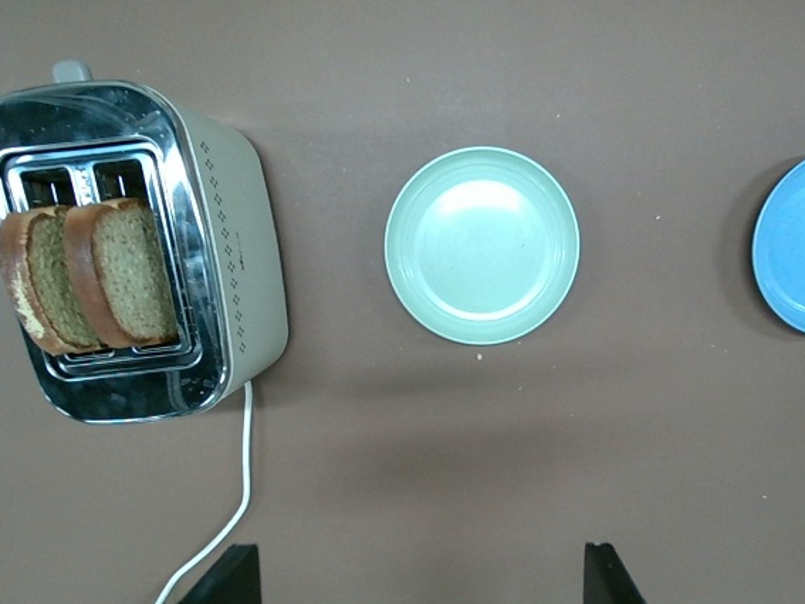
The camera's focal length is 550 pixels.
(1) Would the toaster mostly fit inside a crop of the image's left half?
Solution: yes
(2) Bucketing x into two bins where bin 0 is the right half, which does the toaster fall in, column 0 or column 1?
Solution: column 1
